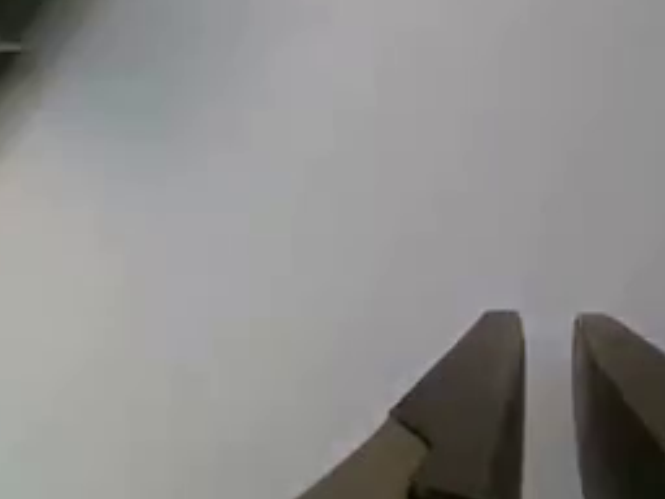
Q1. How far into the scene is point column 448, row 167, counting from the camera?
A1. 0.168 metres

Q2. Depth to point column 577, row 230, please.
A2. 0.152 metres

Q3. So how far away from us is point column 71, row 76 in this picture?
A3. 0.213 metres

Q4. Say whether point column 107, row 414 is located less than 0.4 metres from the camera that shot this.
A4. Yes

